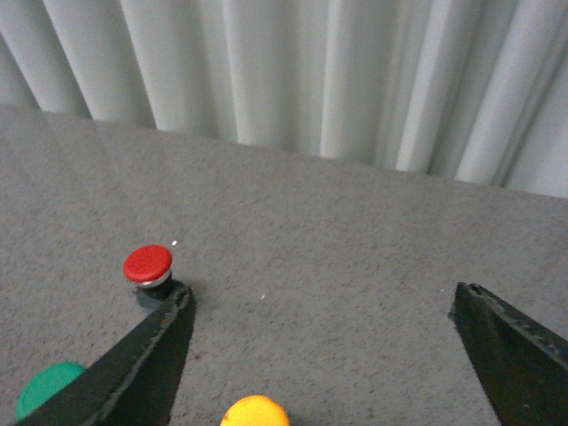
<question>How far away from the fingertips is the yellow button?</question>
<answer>5.1 in</answer>
